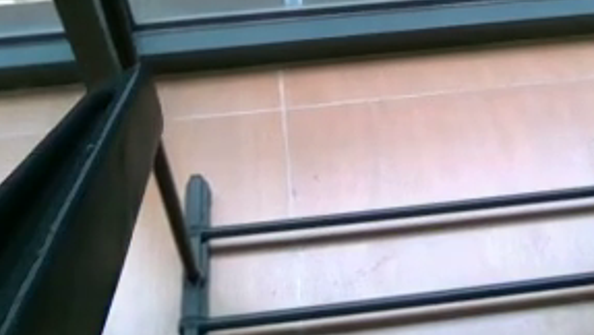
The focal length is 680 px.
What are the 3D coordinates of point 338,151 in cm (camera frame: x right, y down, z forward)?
(8.2, -3.4, 133.7)

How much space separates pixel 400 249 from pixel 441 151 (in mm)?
237

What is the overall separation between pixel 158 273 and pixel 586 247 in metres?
0.751

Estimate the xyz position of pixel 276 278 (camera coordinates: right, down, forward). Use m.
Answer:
(-0.034, 0.186, 1.177)

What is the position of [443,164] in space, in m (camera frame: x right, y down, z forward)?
(0.285, -0.008, 1.295)

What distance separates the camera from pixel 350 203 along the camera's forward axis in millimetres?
1254

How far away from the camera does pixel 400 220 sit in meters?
1.228

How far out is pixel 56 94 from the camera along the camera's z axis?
150.8 centimetres

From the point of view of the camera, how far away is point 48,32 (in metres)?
1.436

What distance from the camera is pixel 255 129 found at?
1.400m

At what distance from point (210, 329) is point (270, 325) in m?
0.095

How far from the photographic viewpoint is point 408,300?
1116 millimetres

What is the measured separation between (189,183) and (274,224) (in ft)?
0.618

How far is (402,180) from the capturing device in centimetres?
127.5

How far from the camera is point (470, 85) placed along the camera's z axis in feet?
4.741

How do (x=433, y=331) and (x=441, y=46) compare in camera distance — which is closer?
(x=433, y=331)

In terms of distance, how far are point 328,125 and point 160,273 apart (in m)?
0.443

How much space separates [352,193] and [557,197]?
14.84 inches

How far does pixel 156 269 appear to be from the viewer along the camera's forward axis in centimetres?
120.5
